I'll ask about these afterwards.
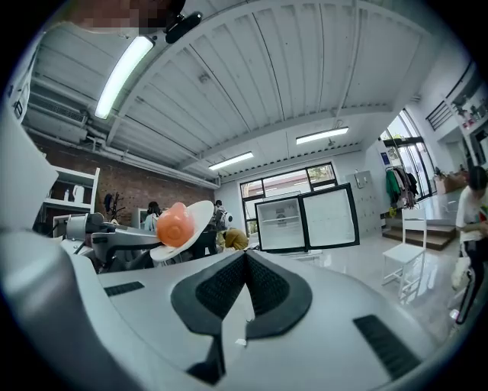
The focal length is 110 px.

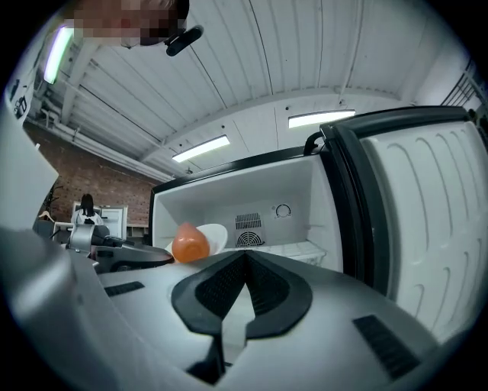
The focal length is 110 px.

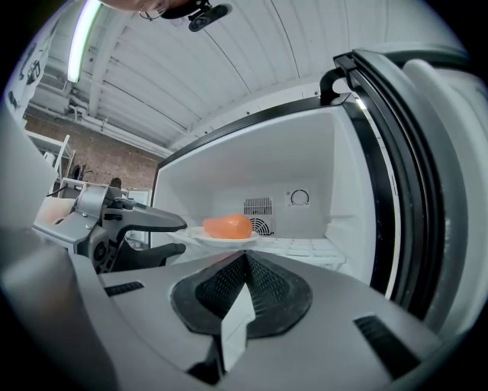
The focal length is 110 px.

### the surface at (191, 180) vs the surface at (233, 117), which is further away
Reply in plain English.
It would be the surface at (233, 117).

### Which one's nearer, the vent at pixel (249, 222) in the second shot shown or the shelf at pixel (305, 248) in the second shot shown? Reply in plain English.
The shelf is closer to the camera.

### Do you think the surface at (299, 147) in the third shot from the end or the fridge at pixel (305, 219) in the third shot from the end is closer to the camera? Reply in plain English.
The fridge at pixel (305, 219) in the third shot from the end is the nearer one.

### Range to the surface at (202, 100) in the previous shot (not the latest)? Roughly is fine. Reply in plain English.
The depth is 1.4 meters.

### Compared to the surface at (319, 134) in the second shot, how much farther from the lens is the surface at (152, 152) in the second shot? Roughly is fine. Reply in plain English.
Just about 1.8 meters.

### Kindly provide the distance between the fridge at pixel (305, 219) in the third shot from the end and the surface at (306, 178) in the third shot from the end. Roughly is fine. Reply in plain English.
About 3.3 meters.

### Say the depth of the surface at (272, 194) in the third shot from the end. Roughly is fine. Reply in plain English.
4.0 meters or so.

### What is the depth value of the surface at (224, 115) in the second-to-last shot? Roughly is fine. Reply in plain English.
Its depth is about 1.5 meters.

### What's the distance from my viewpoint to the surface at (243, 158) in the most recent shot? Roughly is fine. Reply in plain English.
Close to 0.2 meters.

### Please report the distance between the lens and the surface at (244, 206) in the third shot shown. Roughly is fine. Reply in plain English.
It's roughly 0.3 meters from the lens.

